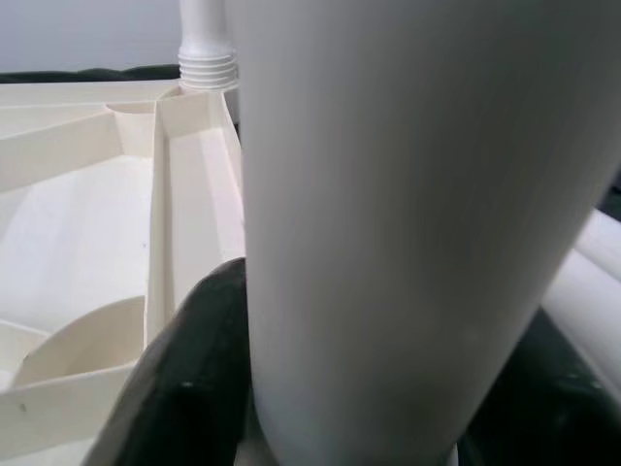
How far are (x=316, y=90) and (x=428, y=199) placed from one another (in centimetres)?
1.8

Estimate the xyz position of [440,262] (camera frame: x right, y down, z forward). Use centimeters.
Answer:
(1.7, 0.5, 5.1)

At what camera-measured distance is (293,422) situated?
5.7 centimetres

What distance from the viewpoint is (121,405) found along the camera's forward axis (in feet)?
0.184

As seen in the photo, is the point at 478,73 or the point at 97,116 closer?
the point at 478,73

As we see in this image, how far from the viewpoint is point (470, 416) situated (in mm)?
61

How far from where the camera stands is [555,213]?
5.0 cm

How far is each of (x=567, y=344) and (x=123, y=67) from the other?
531mm

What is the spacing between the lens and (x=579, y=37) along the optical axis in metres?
0.039

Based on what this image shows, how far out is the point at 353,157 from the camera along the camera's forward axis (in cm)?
4.6

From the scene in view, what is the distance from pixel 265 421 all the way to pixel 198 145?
0.285 meters

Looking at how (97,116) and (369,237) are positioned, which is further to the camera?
(97,116)

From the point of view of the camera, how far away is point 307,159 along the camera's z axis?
1.90 inches

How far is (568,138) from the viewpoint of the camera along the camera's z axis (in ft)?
0.146

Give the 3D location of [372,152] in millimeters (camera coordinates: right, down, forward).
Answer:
(7, -9, 45)

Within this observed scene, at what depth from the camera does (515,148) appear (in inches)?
1.74

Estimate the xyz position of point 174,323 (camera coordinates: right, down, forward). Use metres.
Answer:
(-0.022, 0.016, 0.064)

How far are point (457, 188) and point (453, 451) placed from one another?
45mm
